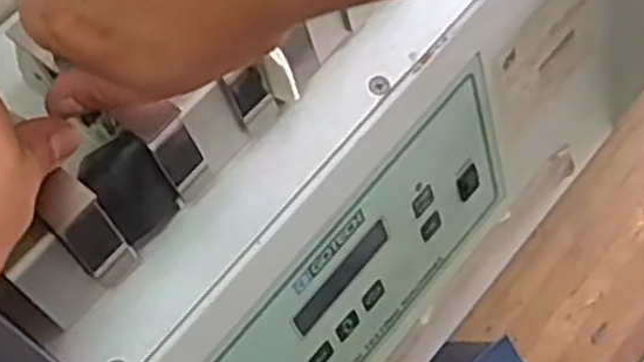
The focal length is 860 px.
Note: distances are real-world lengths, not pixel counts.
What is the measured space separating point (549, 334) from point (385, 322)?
0.636 ft

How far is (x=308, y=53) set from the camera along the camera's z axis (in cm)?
38.8

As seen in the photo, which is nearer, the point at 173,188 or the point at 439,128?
the point at 173,188

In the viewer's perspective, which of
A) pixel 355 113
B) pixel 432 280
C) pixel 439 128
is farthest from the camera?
pixel 432 280

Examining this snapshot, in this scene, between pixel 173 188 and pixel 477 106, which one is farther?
pixel 477 106

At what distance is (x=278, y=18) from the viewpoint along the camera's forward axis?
0.271m

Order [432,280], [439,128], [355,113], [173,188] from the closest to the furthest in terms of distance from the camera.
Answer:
[173,188]
[355,113]
[439,128]
[432,280]

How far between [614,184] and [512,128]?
7.92 inches

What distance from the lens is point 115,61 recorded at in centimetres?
29.3

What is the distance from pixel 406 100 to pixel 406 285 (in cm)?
12.3

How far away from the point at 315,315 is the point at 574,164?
0.255 m

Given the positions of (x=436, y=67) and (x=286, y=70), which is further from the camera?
(x=436, y=67)

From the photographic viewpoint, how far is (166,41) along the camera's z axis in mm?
283

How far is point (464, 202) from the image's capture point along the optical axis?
49.0 centimetres

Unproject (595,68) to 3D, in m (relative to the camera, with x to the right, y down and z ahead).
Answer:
(0.174, -0.071, 0.556)

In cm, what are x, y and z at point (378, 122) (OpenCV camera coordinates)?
(2.6, -2.7, 40.3)

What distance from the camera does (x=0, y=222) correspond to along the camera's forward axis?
0.262 meters

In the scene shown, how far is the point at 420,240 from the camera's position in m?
0.475

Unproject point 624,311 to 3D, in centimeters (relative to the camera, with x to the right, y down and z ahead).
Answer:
(22.2, 9.5, 63.2)

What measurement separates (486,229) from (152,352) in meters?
0.253

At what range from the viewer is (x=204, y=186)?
1.219ft

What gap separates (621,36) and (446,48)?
0.203 metres

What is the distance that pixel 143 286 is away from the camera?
0.368 m
